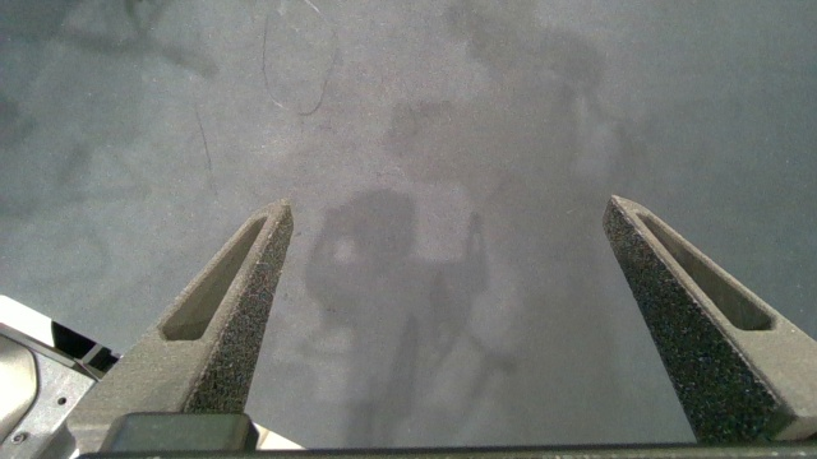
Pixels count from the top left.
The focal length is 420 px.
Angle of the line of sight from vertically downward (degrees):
7
